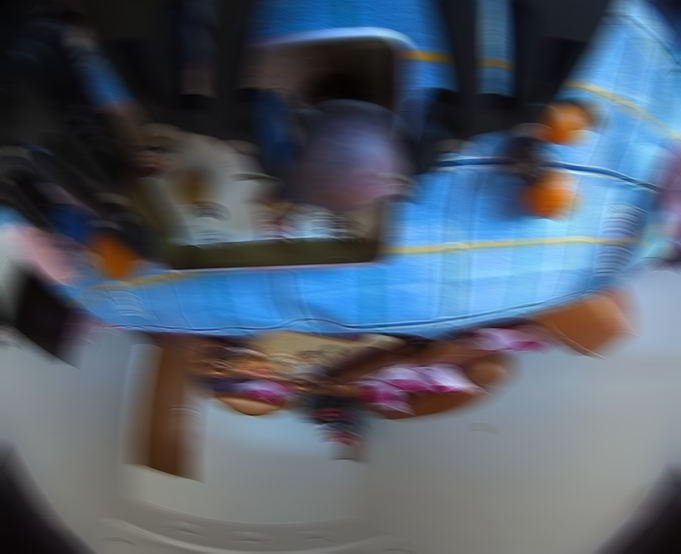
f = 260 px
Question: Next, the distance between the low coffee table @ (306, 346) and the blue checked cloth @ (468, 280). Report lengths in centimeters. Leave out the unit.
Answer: 139.1

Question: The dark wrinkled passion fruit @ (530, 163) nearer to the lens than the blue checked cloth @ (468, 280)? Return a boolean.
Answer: True

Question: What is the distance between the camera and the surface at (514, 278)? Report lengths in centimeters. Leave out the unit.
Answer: 22.2

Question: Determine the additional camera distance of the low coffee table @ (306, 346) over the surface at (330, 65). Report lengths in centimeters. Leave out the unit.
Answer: 136.4

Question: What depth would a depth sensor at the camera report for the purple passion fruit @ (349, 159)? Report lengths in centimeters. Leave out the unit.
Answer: 7.8

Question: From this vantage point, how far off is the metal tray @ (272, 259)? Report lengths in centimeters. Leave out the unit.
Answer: 19.9

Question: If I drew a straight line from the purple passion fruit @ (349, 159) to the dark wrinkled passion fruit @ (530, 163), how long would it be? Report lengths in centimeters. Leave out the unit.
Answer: 14.8

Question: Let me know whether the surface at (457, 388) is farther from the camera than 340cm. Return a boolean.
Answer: False

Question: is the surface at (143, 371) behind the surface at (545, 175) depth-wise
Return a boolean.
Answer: True

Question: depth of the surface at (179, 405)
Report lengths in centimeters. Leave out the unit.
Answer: 290.3

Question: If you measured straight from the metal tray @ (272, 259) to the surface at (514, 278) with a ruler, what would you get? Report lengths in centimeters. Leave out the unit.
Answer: 22.8

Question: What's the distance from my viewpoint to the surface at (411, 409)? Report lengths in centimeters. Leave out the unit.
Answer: 254.4

